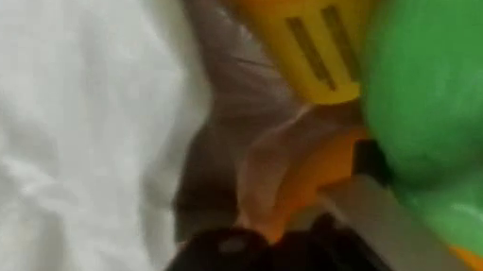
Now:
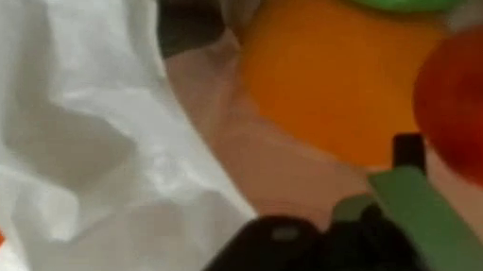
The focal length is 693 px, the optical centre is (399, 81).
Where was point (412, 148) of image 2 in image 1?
on the gripper
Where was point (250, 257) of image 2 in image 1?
on the gripper
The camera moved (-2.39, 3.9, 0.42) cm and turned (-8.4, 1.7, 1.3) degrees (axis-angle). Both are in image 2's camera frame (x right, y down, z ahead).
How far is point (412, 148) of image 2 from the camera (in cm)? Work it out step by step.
Match in image 1: it moves with the camera, so can't triangulate
Estimated depth ≈ 15.5 cm
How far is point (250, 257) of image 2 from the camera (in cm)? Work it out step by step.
Match in image 1: it moves with the camera, so can't triangulate
Estimated depth ≈ 10.8 cm
